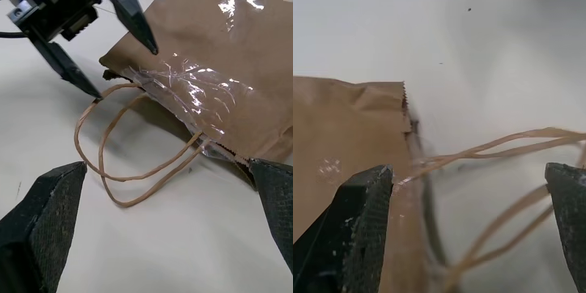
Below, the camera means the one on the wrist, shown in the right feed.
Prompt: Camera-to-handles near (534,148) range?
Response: approx. 18.0 cm

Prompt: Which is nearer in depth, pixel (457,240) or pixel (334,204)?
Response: pixel (334,204)

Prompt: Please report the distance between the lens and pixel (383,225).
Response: approx. 8.9 cm

